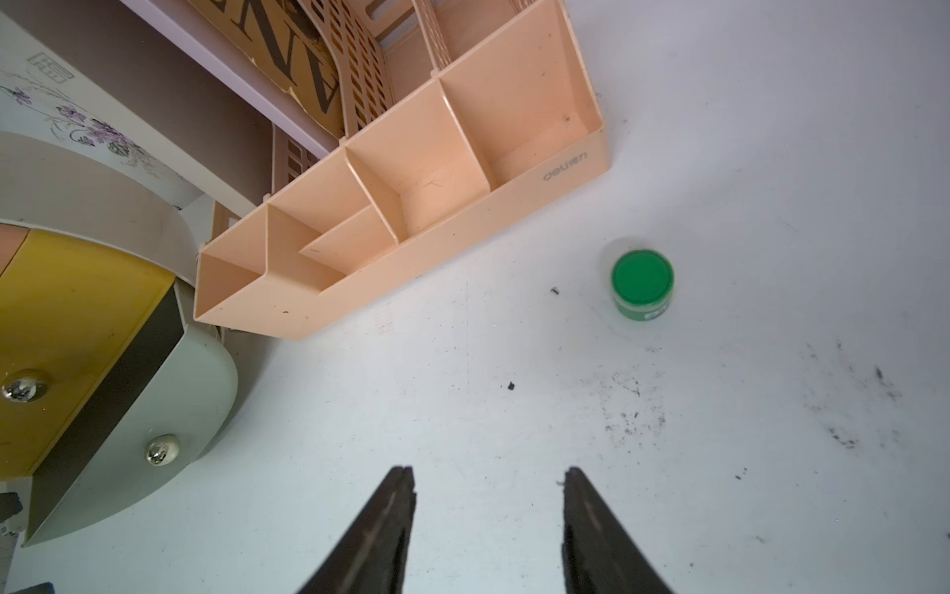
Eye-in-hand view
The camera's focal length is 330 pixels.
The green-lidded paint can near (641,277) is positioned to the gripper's right.
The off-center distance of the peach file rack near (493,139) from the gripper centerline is 1 centimetre to the right.
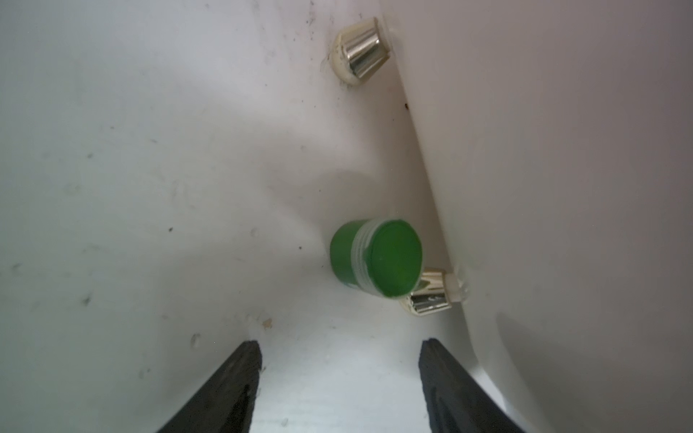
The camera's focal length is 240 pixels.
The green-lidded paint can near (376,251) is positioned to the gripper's right.
